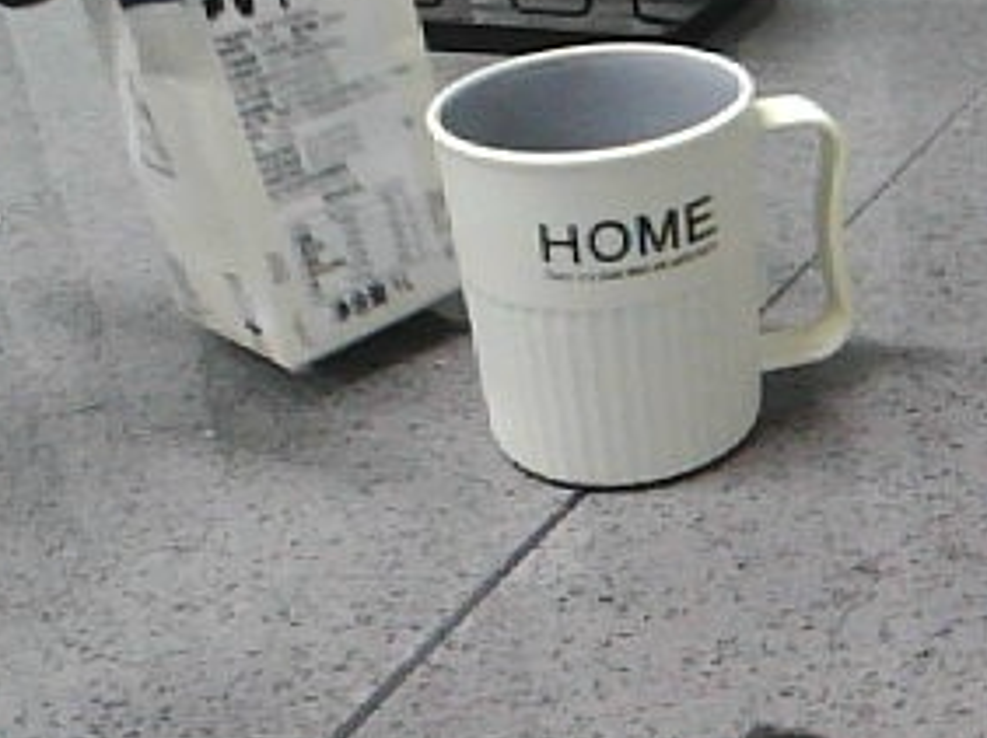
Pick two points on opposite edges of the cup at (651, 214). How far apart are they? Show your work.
Real size: about 11.2 cm
Edges: (618, 48), (702, 463)
Apparent size = sqrt((702 - 618)^2 + (463 - 48)^2) = 423 px
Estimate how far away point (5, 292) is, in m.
0.601
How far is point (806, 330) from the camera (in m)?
0.487
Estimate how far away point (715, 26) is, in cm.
77.2
